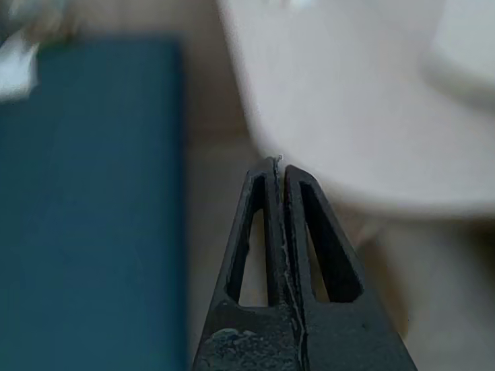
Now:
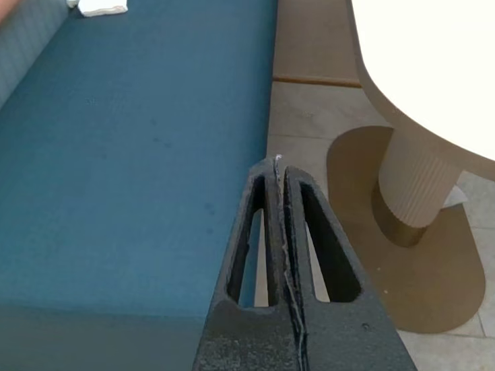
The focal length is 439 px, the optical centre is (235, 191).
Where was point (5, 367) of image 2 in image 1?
out of view
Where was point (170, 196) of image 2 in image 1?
[92, 275]
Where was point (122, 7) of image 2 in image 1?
[26, 89]
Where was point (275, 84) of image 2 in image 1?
[188, 147]
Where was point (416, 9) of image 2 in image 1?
[296, 78]
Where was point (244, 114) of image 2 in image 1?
[159, 183]
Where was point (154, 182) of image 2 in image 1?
[74, 263]
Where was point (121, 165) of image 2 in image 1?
[37, 250]
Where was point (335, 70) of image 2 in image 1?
[244, 128]
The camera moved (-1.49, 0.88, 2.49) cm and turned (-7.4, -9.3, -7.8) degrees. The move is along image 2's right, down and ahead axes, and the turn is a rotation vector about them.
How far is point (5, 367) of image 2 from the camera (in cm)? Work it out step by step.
In image 1: out of view, so can't triangulate
Depth ≈ 76.5 cm
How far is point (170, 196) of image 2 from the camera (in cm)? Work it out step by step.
In image 1: (92, 275)
Lens distortion: small
Corrected for the turn = (92, 275) rotated by (7.4, 9.3, 7.8) degrees = (163, 201)
Shift in x = 163 − 170 = -7 px, too small to triangulate
Depth ≈ 66.8 cm
